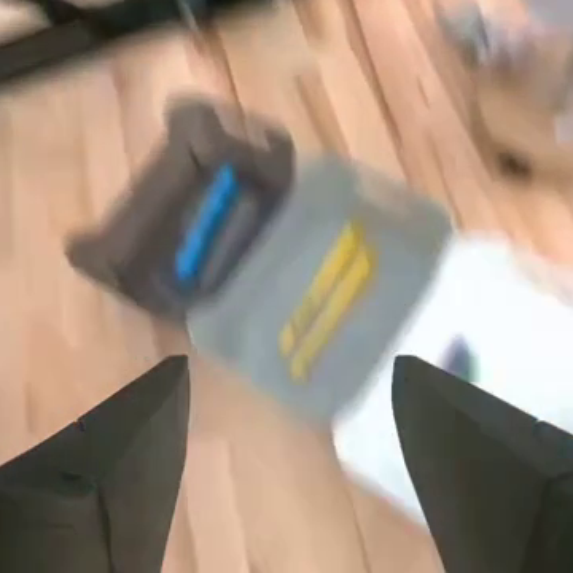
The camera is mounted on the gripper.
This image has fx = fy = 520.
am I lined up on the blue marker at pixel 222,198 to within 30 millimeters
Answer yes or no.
No
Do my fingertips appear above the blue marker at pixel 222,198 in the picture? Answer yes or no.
No
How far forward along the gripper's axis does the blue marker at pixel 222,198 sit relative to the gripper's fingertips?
Approximately 42.5 centimeters
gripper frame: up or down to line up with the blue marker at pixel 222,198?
Down
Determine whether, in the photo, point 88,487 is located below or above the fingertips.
Below
